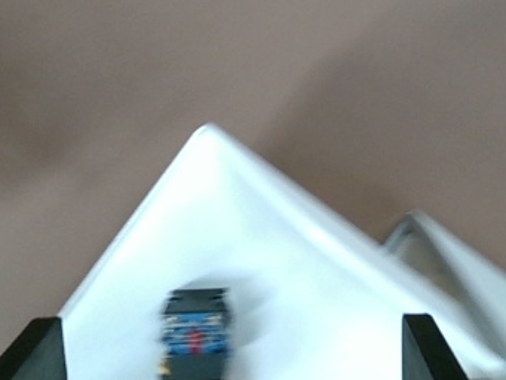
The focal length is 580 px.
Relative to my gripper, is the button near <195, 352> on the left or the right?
Left.

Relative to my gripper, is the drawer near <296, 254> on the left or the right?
Right.

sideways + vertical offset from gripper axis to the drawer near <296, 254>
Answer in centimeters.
Right: 2.7 cm / down: 3.8 cm.

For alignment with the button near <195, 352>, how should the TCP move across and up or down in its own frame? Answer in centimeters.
Left: 2.8 cm / down: 8.3 cm.

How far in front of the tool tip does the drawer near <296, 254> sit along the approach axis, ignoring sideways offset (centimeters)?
About 16.2 cm.

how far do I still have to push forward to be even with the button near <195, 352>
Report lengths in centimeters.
About 13.4 cm.

